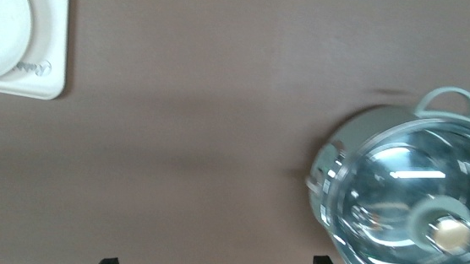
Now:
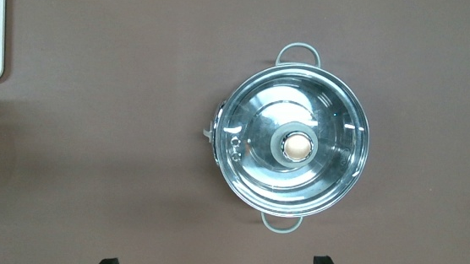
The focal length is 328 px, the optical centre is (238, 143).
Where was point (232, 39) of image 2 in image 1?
[343, 60]
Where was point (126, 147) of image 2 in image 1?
[202, 180]
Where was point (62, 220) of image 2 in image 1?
[125, 253]
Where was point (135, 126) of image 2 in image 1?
[214, 157]
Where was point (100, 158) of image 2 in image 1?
[171, 190]
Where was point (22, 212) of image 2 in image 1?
[82, 242]
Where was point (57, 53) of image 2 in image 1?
[126, 66]
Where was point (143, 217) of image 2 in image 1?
[216, 258]
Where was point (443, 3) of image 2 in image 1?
out of view
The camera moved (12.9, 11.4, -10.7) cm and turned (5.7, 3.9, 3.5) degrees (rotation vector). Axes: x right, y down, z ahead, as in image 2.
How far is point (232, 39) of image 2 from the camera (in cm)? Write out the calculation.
In image 1: (343, 60)
Lens distortion: small
Without the rotation = (343, 60) rotated by (-5.7, -3.9, -3.5) degrees = (313, 90)
Shift in x = 313 - 232 = 81 px
Pixels from centre = 313 - 238 = 75 px
Depth = (focal length * move right - pixels from centre * move ahead) / shift = (328 * 12.9 - 75 * (-10.7)) / 81 = (4231.2 - (-802.5)) / 81 = 5033.7 / 81 = 62.1 cm
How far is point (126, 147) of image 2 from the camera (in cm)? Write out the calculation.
In image 1: (202, 180)
Lens distortion: small
Without the rotation = (202, 180) rotated by (-5.7, -3.9, -3.5) degrees = (182, 217)
Shift in y = 217 - 147 = 70 px
Pixels from centre = 217 - 143 = 74 px
Depth = (focal length * move down - pixels from centre * move ahead) / shift = (328 * 11.4 - 74 * (-10.7)) / 70 = (3739.2 - (-791.8)) / 70 = 4531 / 70 = 64.7 cm
